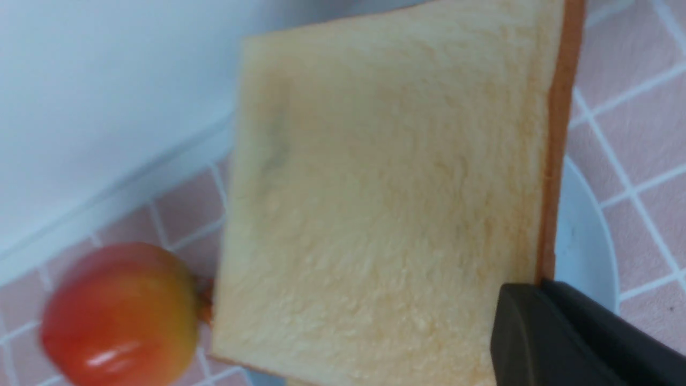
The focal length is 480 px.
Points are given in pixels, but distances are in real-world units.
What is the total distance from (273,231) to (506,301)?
0.074 meters

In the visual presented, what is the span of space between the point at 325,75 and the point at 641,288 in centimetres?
16.7

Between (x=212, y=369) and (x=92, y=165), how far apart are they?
0.133 metres

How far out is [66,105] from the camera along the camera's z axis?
22.2 cm

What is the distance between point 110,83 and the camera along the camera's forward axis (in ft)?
0.728

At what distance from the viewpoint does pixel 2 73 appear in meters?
0.191

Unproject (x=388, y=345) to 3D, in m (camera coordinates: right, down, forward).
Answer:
(0.012, 0.041, 0.134)

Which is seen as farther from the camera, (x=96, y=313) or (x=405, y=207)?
(x=96, y=313)

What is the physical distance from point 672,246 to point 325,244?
16.0 centimetres

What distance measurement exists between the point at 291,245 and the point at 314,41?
0.063m

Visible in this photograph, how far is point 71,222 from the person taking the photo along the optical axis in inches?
12.08

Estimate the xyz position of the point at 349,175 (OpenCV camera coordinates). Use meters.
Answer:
(0.001, -0.007, 0.144)

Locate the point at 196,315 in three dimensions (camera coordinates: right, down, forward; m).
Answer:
(-0.078, 0.061, 0.253)

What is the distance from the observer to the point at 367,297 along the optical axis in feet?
0.455

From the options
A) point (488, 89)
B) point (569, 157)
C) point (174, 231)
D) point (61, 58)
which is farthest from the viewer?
point (174, 231)

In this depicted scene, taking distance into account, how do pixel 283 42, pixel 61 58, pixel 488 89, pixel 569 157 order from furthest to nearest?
pixel 569 157 → pixel 61 58 → pixel 283 42 → pixel 488 89

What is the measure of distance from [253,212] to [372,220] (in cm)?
4.1

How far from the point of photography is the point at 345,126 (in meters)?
0.145

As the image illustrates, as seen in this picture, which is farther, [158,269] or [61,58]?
[158,269]

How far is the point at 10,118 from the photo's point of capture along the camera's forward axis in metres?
0.215

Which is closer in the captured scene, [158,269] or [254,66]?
[254,66]

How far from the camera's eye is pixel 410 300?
0.133 m

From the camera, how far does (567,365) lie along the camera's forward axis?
86 mm
